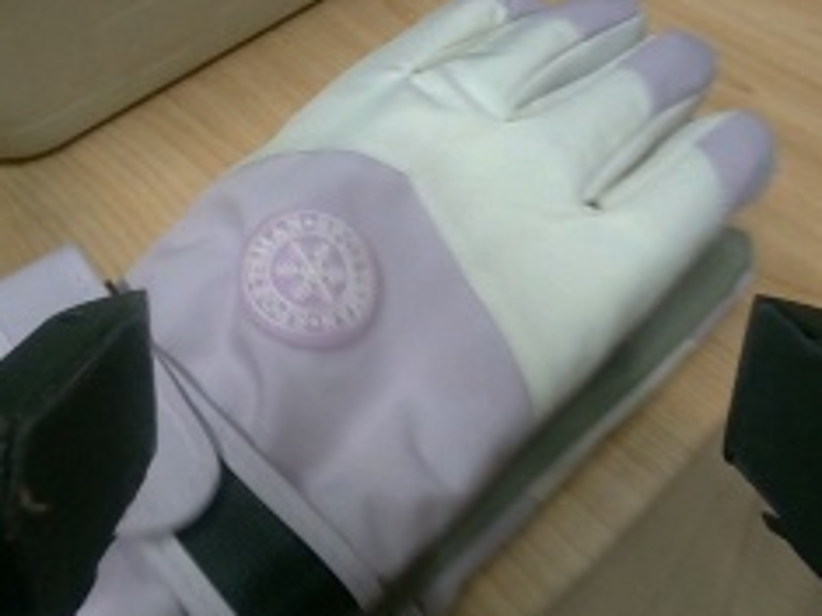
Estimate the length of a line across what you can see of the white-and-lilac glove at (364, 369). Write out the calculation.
True size ≈ 8.6 cm
Edge pixels: (180, 222), (491, 470)
Size in the image = sqrt((491 - 180)^2 + (470 - 222)^2) = 398 px
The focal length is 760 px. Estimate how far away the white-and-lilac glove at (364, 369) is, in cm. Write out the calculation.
Distance = focal length * true size / size in the image = 760 * 8.6 / 398 = 16.4 cm
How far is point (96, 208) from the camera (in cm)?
26.9
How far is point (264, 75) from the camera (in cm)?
30.7
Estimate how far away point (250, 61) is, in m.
0.314
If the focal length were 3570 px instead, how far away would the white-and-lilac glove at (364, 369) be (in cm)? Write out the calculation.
Distance = focal length * true size / size in the image = 3570 * 8.6 / 398 = 77.1 cm
